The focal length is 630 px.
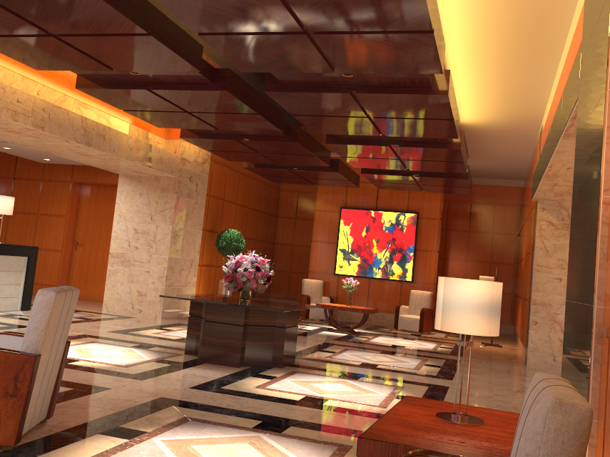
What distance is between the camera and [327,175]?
13771mm

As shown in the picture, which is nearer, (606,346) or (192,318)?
(606,346)

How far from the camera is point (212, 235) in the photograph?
14.8 m

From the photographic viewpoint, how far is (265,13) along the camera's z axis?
5.13 m

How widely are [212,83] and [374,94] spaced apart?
6.65 ft

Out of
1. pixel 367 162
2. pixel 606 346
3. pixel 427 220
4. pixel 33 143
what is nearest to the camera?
pixel 606 346

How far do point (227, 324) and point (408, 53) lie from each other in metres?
3.79

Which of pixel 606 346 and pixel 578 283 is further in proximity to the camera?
pixel 578 283

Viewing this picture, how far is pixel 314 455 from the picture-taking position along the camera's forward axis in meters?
4.30

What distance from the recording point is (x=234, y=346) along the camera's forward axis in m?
7.52

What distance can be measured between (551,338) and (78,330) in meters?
7.34

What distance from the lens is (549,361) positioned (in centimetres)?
1012

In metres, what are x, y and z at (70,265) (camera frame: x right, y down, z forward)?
(-5.43, 0.85, 14.74)

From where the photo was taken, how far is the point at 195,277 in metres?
13.4

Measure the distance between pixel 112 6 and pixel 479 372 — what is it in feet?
22.3

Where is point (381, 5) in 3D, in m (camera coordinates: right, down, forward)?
(0.58, -1.70, 4.75)

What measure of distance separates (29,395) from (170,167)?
334 inches

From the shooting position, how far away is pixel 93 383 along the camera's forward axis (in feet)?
19.2

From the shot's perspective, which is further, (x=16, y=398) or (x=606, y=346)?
(x=16, y=398)

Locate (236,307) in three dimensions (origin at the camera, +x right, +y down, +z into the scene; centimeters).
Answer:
(-81, 94, 755)

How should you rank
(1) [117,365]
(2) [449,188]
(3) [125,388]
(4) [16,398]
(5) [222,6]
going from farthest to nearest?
(2) [449,188]
(1) [117,365]
(3) [125,388]
(5) [222,6]
(4) [16,398]

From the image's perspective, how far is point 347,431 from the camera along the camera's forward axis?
197 inches

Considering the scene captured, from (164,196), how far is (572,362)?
9.55m
